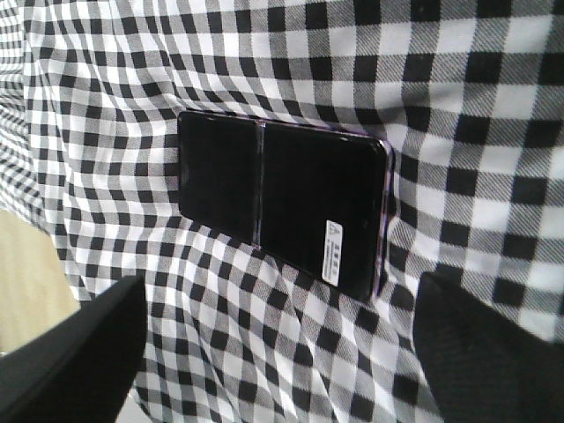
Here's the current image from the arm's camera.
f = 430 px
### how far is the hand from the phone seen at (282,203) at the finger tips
11.3cm

